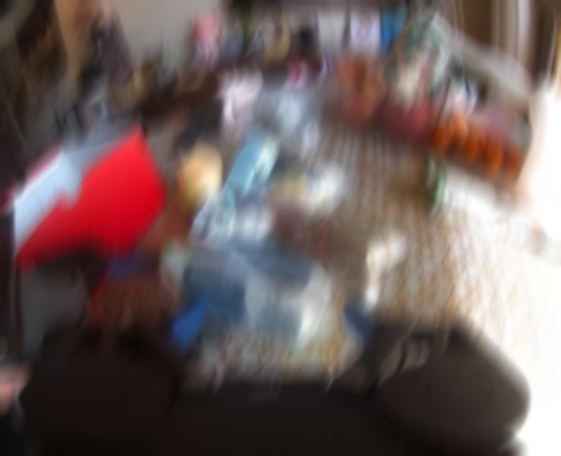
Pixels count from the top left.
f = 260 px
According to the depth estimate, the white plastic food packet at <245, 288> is 0.138 m from the camera.
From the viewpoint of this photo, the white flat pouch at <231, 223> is 0.237 m away.
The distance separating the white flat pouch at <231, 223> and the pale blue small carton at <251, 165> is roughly 0.080 m.
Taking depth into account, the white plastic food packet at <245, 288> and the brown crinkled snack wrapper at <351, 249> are 0.086 m apart.
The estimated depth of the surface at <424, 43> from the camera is 0.271 m.
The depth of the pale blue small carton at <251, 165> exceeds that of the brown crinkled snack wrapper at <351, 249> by 0.096 m.
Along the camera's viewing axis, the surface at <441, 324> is 0.078 m out.
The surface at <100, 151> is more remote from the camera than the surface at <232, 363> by 0.126 m.
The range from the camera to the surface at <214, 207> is 0.250 m.
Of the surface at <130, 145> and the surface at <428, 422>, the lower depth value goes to the surface at <428, 422>.
